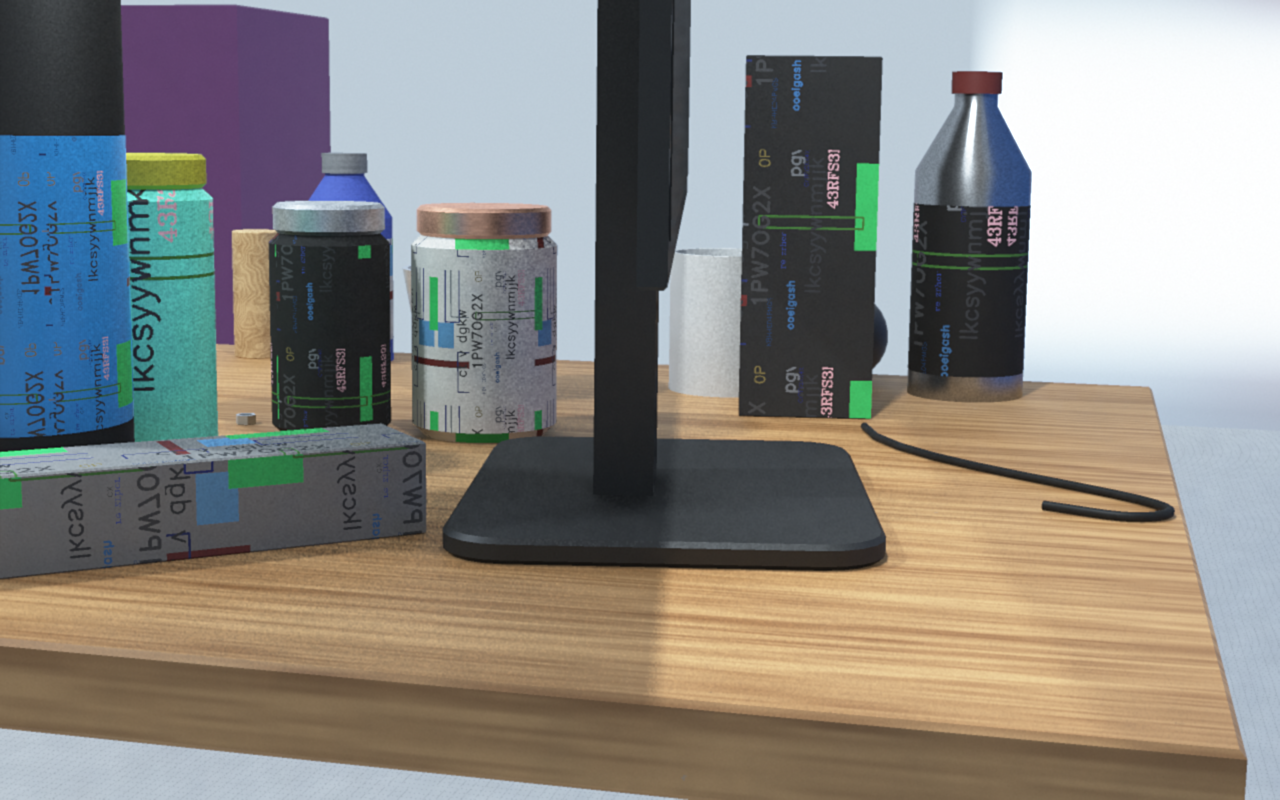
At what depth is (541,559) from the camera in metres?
0.662

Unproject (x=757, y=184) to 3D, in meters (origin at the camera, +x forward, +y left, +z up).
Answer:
(0.982, -0.065, 0.118)

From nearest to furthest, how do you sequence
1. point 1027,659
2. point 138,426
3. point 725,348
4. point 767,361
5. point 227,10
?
point 1027,659 → point 138,426 → point 767,361 → point 725,348 → point 227,10

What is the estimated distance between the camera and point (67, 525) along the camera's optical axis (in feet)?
2.104

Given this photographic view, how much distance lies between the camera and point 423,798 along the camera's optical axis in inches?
90.43

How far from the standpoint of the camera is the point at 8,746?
246.6 centimetres

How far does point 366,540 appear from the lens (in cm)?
69.9

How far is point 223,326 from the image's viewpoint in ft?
12.848

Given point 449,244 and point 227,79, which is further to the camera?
point 227,79

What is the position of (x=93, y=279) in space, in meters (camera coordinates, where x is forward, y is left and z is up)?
(0.699, 0.214, 0.047)

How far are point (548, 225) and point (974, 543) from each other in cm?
31.2

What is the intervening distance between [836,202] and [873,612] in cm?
41.7

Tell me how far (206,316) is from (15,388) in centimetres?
14.3

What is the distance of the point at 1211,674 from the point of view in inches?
21.32

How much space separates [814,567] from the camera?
2.161 feet

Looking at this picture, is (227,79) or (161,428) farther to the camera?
(227,79)

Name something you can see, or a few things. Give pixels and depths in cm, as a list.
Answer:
- cylinder (251, 293): 120.7 cm
- bottle (970, 253): 105.0 cm

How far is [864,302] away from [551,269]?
0.184 metres
